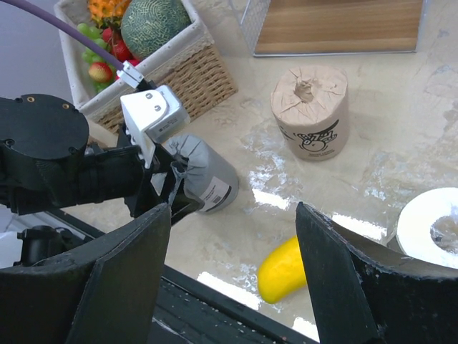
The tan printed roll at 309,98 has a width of 0.103 m.
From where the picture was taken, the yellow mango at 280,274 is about 0.378 m away.
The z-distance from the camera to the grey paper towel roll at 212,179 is 0.417 m.
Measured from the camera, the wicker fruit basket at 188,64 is 0.477 m away.
